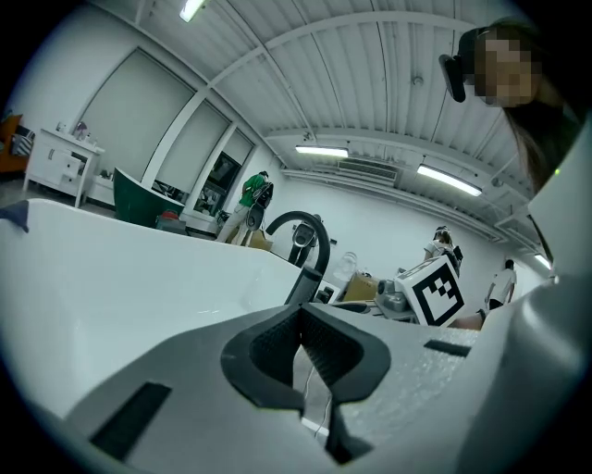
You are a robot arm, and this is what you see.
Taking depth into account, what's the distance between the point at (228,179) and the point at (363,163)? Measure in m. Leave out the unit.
3.24

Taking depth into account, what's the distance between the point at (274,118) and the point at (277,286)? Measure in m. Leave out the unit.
3.38

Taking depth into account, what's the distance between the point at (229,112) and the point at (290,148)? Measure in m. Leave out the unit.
1.79

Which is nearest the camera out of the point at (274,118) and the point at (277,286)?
point at (277,286)

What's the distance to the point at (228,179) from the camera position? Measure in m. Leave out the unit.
3.22

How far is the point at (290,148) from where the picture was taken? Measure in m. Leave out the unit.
3.48

